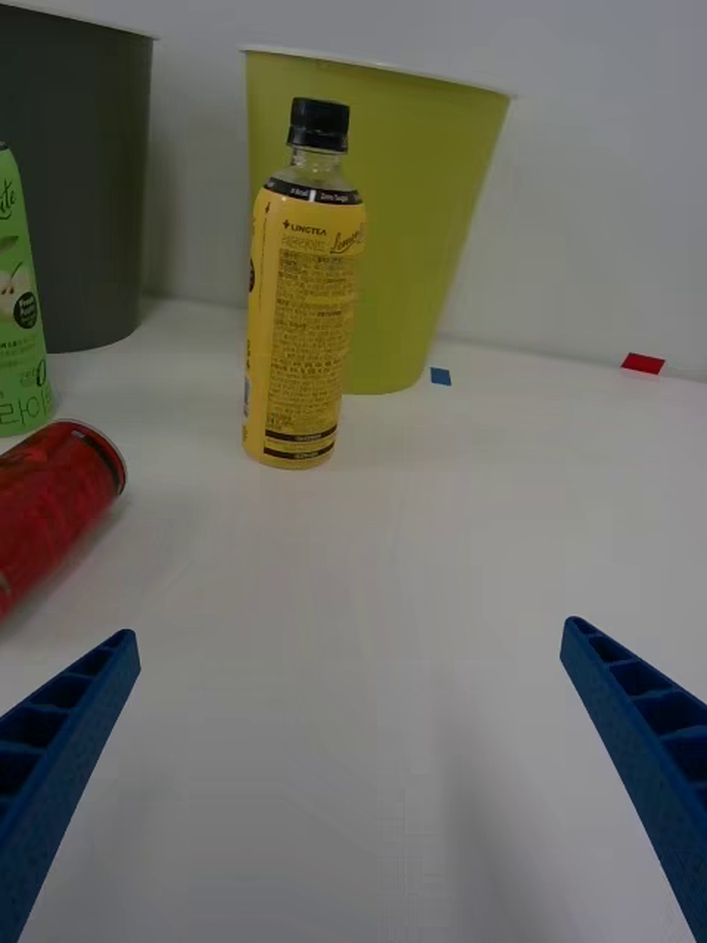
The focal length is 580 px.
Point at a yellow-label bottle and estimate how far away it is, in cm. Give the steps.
Position in the image: (308, 237)
Endpoints: (293, 468), (317, 102)
Span in the image = sqrt((317 - 293)**2 + (468 - 102)**2) = 367 px
Physical span ~ 20.3 cm
Distance = focal length * physical span / span in the image = 580 * 20.3 / 367 = 32.1 cm
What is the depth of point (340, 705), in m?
0.24
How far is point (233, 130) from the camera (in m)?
0.53
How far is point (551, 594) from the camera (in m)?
0.32
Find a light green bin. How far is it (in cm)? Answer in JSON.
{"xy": [420, 165], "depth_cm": 38.1}
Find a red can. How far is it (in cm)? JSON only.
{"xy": [55, 486], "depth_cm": 25.9}
